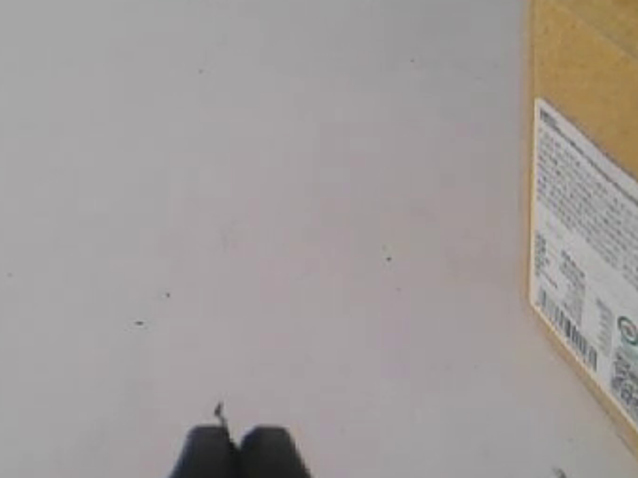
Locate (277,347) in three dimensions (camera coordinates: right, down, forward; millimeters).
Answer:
(-14, 37, 318)

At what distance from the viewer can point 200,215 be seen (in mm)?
379

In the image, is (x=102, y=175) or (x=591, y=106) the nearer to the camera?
(x=591, y=106)

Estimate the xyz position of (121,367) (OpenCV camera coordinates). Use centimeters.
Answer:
(-6.9, 4.5, 31.9)

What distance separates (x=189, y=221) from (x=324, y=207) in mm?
56

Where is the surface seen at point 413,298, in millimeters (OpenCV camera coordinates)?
(33, 21, 329)

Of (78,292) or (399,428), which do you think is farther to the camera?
(78,292)

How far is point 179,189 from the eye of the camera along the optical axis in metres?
0.39

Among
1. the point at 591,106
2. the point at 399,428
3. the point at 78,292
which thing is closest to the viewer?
the point at 591,106

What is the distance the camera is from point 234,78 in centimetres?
45.6

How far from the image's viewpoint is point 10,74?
0.49 meters

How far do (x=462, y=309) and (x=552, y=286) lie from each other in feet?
0.15

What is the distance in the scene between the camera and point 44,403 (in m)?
0.31

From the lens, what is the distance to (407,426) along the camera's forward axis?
28.6 cm

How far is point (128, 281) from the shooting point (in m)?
0.35

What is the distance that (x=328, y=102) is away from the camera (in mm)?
428

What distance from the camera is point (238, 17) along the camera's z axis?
500 mm

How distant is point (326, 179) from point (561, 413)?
0.472 feet

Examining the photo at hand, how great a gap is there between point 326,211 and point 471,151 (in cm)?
6.6

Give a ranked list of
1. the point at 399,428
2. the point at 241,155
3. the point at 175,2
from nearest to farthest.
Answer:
the point at 399,428 < the point at 241,155 < the point at 175,2

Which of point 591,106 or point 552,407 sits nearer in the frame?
point 591,106

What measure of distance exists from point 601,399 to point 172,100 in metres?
0.26

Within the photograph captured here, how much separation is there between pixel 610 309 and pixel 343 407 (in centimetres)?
8.7
